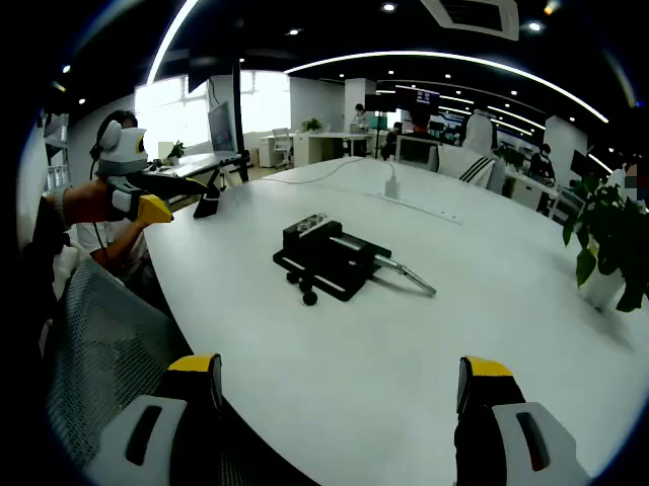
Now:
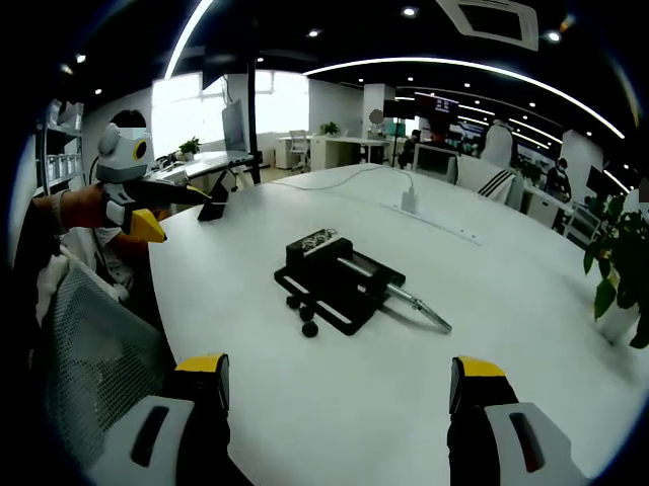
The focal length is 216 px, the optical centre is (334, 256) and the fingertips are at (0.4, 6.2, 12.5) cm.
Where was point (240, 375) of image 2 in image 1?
[242, 352]
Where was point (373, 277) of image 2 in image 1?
[362, 250]
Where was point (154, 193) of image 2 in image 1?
[155, 185]
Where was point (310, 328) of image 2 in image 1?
[309, 298]
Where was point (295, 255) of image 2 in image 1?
[291, 238]
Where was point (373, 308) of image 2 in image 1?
[364, 278]
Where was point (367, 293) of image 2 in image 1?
[358, 265]
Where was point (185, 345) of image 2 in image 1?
[192, 326]
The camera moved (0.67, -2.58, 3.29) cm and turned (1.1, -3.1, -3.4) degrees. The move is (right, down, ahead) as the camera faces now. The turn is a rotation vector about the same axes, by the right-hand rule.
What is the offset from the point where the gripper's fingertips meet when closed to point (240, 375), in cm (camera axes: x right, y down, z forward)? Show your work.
Match in image 1: (242, 352)
Lens distortion: too large to triangulate
Depth by eye ≈ 18.2 cm
Right of the camera ≈ -9.6 cm
Down from the camera ≈ 12.2 cm
From the fingertips = (right, down, depth) − fingertips = (-9.6, 12.2, 18.2) − (0.4, 6.2, 12.5) = (-10.0, 6.0, 5.7) cm
Is that point where the fingertips would close? no
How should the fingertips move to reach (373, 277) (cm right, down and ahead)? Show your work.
Match in image 1: (362, 250)
Lens distortion: small
Without the rotation = (362, 250) rotated by (-1.1, 3.1, 3.4) degrees = (374, 256)
Shift in y = 256 − 277 = -21 px
Pixels from centre = 256 − 256 = 0 px
Depth = (focal length × move down − pixels from centre × move ahead) ÷ shift = (216 × (-2.58) − 0 × 3.29) ÷ (-21) = (-557.28 − 0) ÷ (-21) = -557.28 ÷ (-21) = 26.5 cm
Right of the camera ≈ 4.9 cm
Down from the camera ≈ 2.7 cm
From the fingertips = (right, down, depth) − fingertips = (4.9, 2.7, 26.5) − (0.4, 6.2, 12.5) = (4.5, -3.5, 14.0) cm
Is that point where the fingertips would close? no
